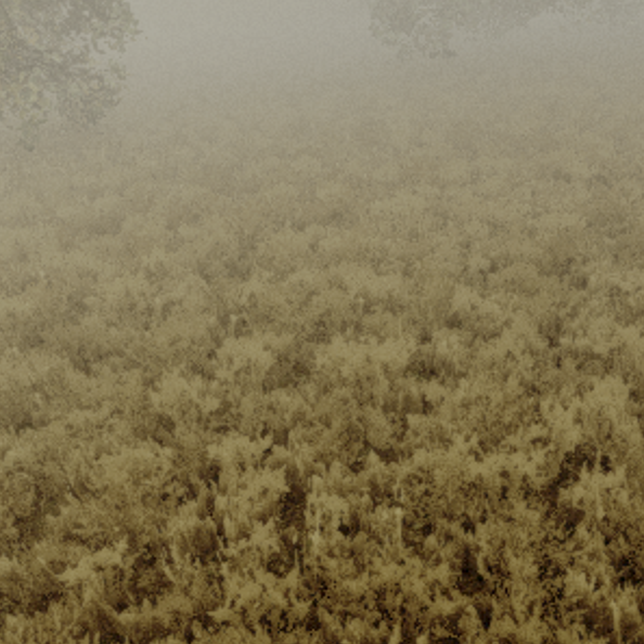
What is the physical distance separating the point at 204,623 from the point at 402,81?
26652 mm

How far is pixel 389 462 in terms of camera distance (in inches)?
227

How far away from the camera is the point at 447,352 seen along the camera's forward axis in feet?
23.0

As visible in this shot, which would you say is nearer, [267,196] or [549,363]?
[549,363]

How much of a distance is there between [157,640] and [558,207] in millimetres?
9010

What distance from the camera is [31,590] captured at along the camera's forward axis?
4707 mm

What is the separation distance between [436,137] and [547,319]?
10019mm

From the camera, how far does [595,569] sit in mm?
4057

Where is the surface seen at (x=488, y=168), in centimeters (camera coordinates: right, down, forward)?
(331, -292, 1387)

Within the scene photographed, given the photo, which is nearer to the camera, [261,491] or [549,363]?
[261,491]

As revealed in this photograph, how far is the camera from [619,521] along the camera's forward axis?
4.21 meters

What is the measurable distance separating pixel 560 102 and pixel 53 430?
19.1 meters

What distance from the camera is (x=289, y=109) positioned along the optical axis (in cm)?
2176

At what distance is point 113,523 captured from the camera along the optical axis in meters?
4.84

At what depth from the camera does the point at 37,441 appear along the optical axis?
6.19 m

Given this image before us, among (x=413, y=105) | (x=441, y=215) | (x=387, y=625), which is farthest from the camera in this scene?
(x=413, y=105)

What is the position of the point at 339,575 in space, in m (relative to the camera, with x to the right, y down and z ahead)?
(0.11, 1.57, 4.09)

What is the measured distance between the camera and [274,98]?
2547cm

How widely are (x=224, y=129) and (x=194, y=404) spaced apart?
49.1ft

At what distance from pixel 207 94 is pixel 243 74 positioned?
7.01m

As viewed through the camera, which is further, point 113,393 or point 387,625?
point 113,393

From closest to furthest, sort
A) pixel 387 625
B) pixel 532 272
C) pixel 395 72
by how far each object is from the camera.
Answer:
pixel 387 625, pixel 532 272, pixel 395 72
